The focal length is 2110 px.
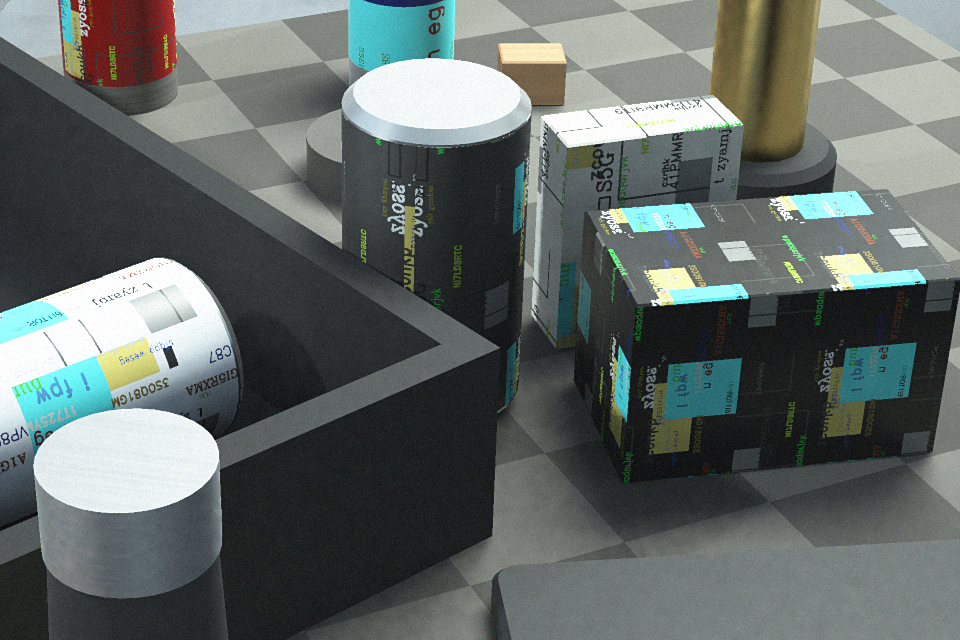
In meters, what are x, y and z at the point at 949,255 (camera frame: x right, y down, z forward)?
(0.199, -0.027, 0.894)

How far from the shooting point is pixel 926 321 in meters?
0.733

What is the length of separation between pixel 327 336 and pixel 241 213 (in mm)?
58

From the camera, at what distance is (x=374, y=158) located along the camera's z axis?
2.341 ft

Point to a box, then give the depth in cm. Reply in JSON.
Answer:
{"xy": [761, 333], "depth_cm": 72.1}

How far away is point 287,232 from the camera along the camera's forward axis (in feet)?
2.420

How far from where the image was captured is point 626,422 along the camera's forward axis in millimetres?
728

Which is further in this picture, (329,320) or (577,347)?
(577,347)

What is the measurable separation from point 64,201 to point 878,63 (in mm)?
436

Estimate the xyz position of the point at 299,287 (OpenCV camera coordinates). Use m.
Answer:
(-0.063, -0.011, 0.732)

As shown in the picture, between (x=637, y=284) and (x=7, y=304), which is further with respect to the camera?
(x=7, y=304)

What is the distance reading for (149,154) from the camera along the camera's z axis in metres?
0.786

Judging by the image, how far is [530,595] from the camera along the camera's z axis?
0.668m

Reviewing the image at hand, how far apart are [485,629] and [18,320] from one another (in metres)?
0.184

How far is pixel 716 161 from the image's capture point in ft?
2.620

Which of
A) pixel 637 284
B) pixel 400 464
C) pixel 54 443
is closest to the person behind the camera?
pixel 54 443

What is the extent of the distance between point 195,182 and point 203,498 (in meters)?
0.439

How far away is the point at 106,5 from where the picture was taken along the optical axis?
3.141ft
